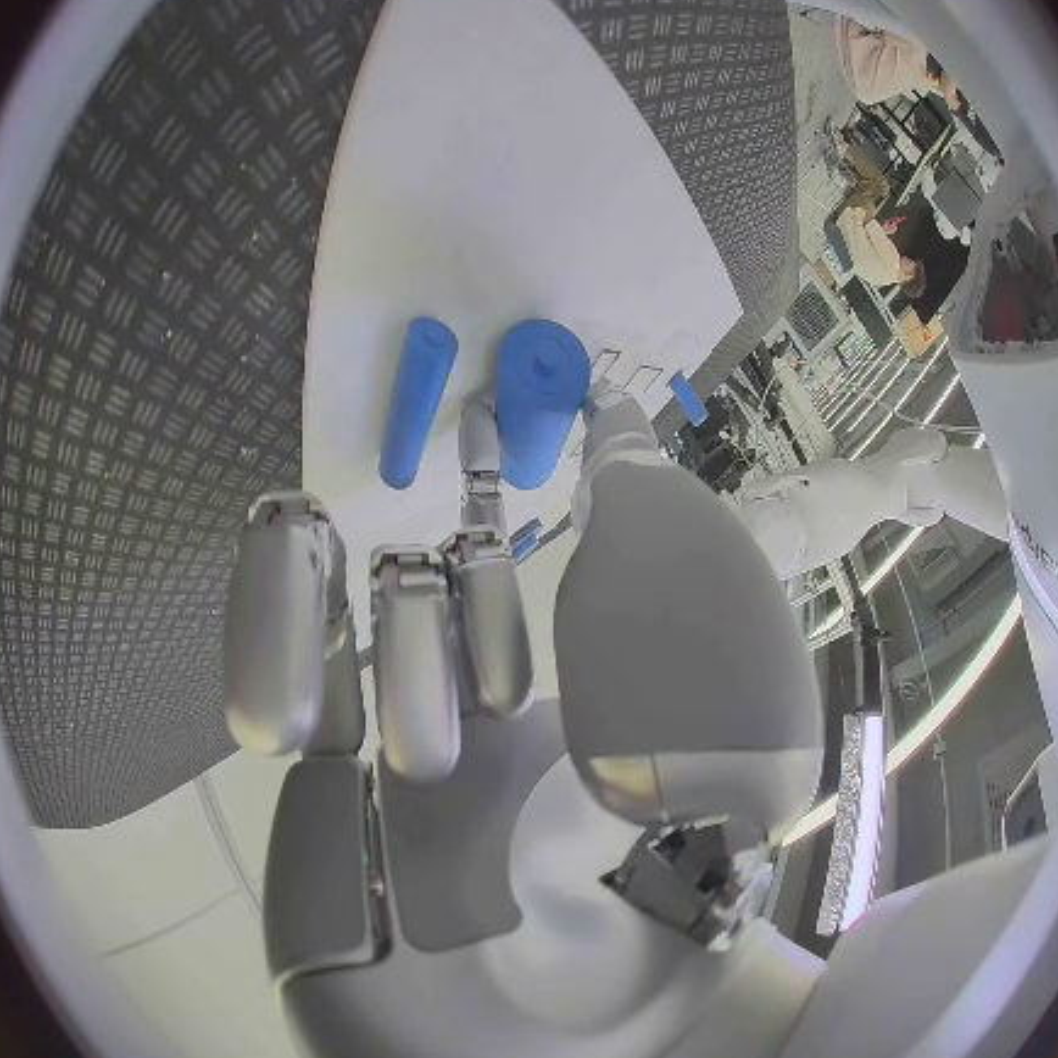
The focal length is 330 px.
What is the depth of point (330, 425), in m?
0.089
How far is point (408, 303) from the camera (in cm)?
7.8
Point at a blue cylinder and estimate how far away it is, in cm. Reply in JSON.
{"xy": [427, 349], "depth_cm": 7.7}
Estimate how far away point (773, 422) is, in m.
0.689
